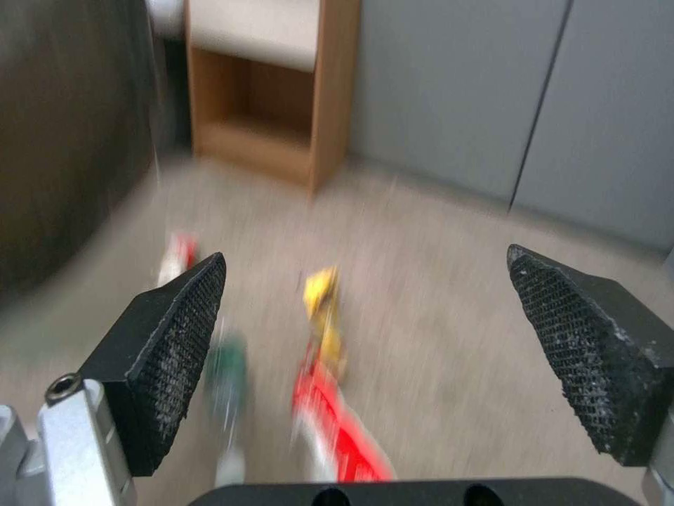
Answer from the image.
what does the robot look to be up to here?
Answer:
probably picking items up off the floor
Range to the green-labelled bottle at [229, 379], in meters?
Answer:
0.430m
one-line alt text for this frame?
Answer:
Blurry wrist-camera view of an open gripper above litter-like items on a beige floor, with a wooden cabinet behind.
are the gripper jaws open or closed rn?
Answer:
open
